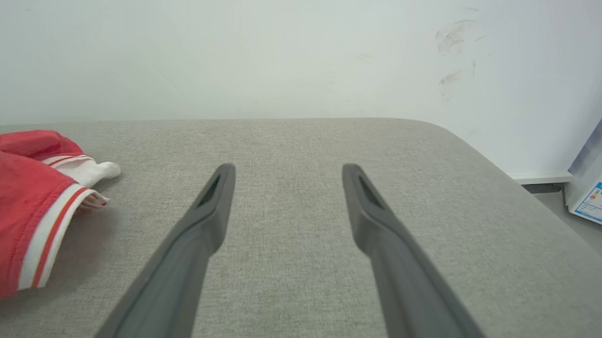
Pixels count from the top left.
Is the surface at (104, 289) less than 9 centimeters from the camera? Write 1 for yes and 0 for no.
0
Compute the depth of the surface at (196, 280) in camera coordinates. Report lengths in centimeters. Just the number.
7.4
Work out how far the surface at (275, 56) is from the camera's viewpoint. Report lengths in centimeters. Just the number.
54.4
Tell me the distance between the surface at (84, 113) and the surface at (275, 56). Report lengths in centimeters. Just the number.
44.0
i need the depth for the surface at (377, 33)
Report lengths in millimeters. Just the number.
547
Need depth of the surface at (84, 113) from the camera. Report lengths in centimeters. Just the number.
55.6
